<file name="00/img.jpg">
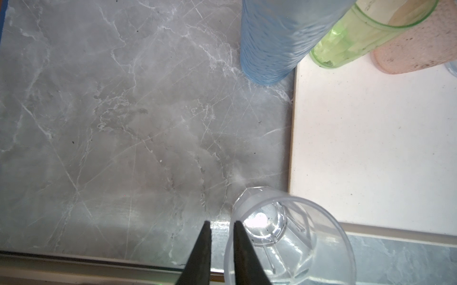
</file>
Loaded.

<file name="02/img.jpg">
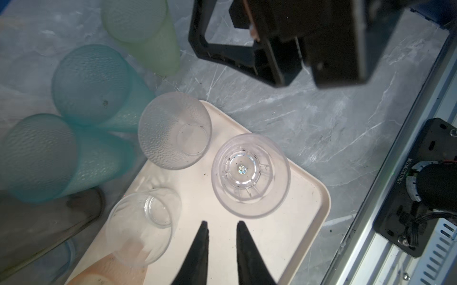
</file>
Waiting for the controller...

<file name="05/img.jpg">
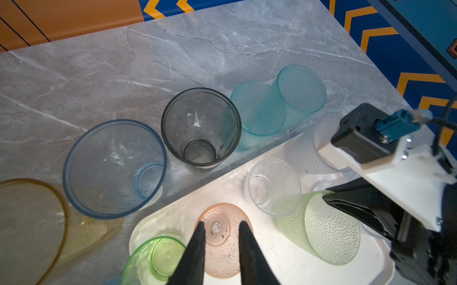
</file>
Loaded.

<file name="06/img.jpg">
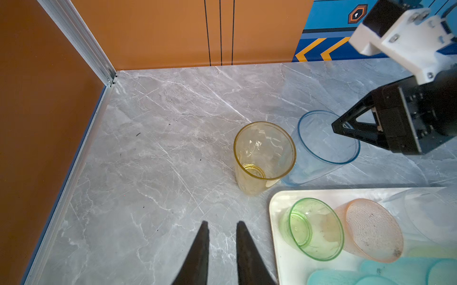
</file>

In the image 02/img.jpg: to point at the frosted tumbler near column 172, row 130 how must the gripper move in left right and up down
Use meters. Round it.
0.05m left; 0.02m up
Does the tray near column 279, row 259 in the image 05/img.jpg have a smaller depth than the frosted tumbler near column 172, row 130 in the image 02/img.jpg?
No
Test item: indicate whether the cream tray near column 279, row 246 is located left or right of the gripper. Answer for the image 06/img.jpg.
Right
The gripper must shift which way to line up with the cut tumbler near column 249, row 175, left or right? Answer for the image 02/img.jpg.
Right
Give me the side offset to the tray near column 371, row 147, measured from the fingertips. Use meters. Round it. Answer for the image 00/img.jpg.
0.18m right
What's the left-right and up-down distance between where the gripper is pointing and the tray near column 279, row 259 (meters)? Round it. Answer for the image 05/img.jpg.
0.09m right; 0.19m down
